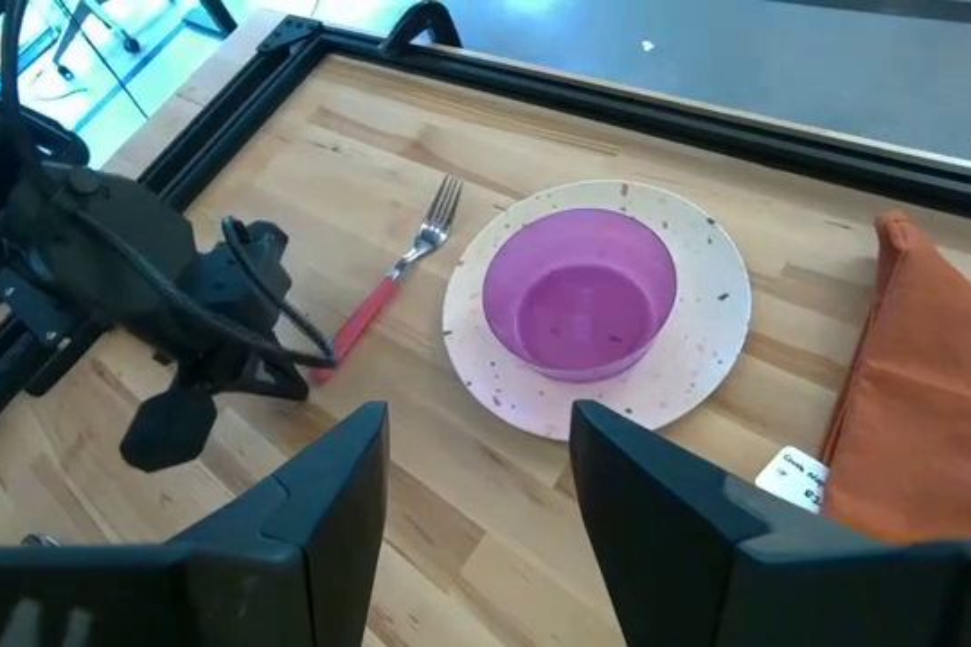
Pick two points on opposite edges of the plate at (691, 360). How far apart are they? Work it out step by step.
Actual size ≈ 21.0 cm
Opposite edges: (443, 325), (750, 289)
Apparent size = √((750 − 443)² + (325 − 289)²) = 309 px
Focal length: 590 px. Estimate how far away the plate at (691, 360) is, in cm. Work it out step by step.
Distance from the camera = focal length × actual size ÷ apparent size = 590 × 21.0 ÷ 309 = 40.1 cm
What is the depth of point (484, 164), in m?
0.532
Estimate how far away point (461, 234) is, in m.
0.502
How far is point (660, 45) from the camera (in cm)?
186.8
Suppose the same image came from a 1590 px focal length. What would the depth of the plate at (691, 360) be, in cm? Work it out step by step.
Distance from the camera = focal length × actual size ÷ apparent size = 1590 × 21.0 ÷ 309 = 108.1 cm
